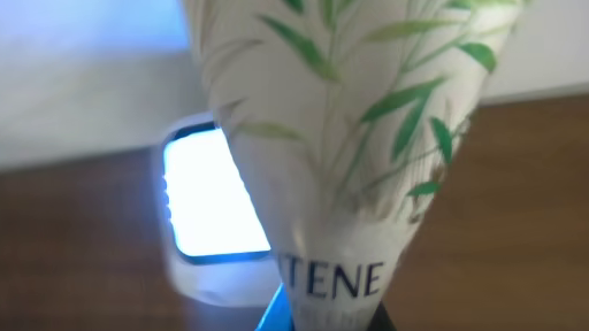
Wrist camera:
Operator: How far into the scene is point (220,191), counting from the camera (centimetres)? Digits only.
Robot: 24
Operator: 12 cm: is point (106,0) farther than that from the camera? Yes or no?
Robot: Yes.
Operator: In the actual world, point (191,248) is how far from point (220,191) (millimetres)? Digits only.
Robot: 40
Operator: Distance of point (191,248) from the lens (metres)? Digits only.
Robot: 0.24
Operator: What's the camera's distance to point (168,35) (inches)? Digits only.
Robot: 10
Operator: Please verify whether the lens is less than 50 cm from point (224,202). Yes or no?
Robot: Yes.
